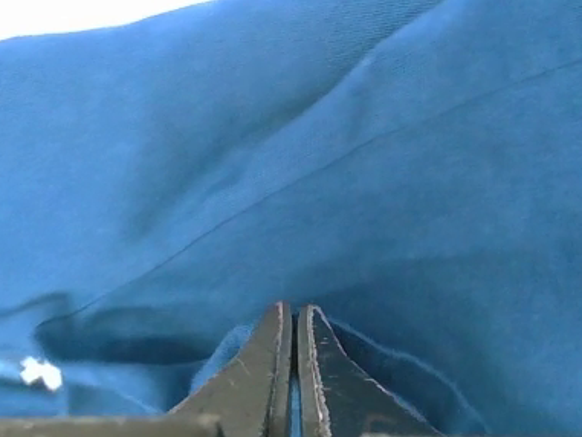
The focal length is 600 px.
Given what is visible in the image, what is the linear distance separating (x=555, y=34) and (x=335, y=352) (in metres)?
0.09

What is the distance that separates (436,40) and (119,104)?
0.272 feet

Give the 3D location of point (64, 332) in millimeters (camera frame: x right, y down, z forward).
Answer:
(-75, 38, 198)

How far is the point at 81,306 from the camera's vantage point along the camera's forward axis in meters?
0.19

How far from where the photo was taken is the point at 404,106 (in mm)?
148

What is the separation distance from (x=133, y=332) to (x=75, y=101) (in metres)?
0.07

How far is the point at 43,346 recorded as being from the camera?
0.658 ft

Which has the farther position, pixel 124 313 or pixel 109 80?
pixel 124 313

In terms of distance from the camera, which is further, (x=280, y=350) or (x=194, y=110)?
(x=194, y=110)

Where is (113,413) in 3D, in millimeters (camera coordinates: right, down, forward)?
(-62, 68, 206)

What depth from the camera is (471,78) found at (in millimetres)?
143

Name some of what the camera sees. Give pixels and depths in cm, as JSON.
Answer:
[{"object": "navy cloth", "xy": [411, 176], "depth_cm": 15.7}]

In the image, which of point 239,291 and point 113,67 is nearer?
point 113,67

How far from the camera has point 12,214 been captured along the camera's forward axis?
190 millimetres

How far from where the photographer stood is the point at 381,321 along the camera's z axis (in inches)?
6.95

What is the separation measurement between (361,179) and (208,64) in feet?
0.16

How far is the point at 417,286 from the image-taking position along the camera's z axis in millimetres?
170

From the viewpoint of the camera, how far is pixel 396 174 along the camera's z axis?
0.16m
